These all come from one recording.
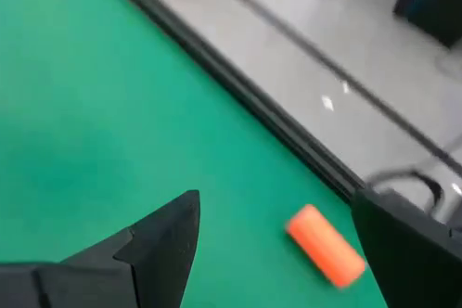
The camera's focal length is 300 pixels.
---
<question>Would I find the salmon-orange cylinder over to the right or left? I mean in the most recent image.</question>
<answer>right</answer>
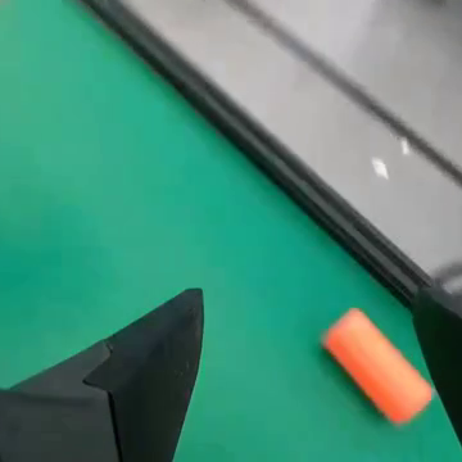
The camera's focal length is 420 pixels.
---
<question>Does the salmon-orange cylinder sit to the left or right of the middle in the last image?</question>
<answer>right</answer>
